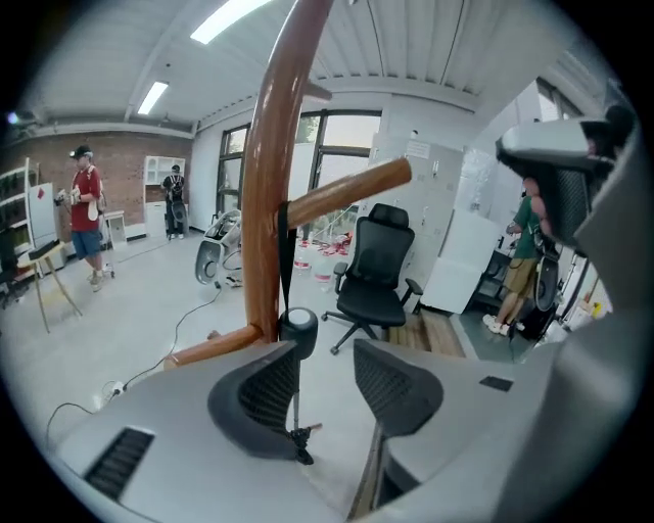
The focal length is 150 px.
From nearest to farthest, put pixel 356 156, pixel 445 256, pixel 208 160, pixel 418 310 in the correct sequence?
pixel 445 256 → pixel 418 310 → pixel 356 156 → pixel 208 160

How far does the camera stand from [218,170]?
9.464ft

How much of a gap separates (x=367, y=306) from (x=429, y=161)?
1.46 metres

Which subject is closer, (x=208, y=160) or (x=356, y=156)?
(x=356, y=156)

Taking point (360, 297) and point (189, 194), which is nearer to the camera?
point (360, 297)

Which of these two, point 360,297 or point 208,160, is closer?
point 360,297

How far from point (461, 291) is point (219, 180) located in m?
4.99

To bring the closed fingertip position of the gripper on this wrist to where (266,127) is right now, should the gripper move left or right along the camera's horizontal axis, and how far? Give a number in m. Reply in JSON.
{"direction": "left", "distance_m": 0.049}

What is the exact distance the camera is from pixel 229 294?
5.112 ft

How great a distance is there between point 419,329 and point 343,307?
98.0 cm

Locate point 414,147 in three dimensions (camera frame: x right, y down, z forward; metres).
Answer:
(0.840, -1.098, 1.168)

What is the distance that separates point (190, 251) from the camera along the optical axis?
92.27 inches

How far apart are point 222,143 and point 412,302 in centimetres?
487.4

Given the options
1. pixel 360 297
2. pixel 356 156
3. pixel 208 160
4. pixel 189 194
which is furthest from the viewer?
pixel 189 194

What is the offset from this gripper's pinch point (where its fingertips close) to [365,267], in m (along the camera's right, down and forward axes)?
(0.345, 0.005, 1.295)

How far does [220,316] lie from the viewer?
125.3 centimetres

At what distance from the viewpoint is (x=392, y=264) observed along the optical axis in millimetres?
1342

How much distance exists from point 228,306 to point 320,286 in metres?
1.14

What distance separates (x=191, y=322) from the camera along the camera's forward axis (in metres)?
1.07

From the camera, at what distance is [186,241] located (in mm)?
2734

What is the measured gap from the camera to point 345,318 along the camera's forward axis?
1.45 m

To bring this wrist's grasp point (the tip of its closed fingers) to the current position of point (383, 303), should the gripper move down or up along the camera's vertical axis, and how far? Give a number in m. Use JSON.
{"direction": "down", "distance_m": 0.286}

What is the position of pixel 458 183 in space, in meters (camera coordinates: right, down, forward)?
(1.261, -0.749, 1.120)

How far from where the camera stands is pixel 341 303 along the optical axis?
109.8 cm

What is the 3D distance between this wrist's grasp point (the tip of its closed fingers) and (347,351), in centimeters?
132.1

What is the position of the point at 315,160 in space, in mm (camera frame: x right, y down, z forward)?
(-197, -1621, 2224)

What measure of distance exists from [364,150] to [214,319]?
282.5 centimetres
